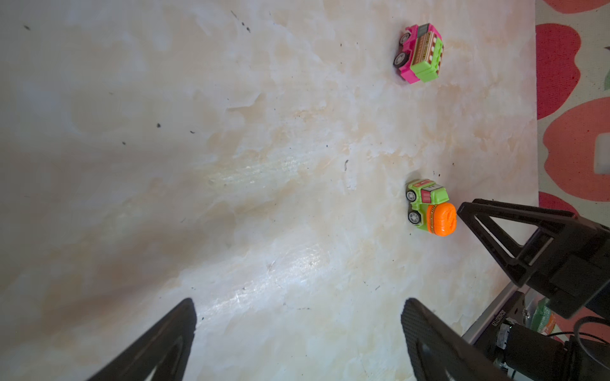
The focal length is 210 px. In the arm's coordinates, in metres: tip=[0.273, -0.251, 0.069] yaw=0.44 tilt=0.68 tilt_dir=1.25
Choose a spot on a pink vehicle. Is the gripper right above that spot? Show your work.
Pink vehicle: pixel (418, 60)
Going straight down, the gripper lands at: (255, 266)
Offset right in the image ≈ 0.138 m
Offset up in the image ≈ 0.156 m
Image right, in the arm's axes = (cos(yaw), sin(yaw)) = (cos(0.44), sin(0.44)) = (0.905, 0.426)
Image up, in the arm's axes = (-sin(yaw), cos(yaw)) = (-0.426, 0.905)
Move = offset right × image right + offset up × image up = 0.138 × (0.905, 0.426) + 0.156 × (-0.426, 0.905) = (0.058, 0.200) m
New position = tip + move = (0.273, -0.251) + (0.058, 0.200) = (0.331, -0.051) m
Distance to move = √(0.058² + 0.200²) = 0.208 m
Lined up (within 0.02 m)? 0.208 ≥ 0.02, so no
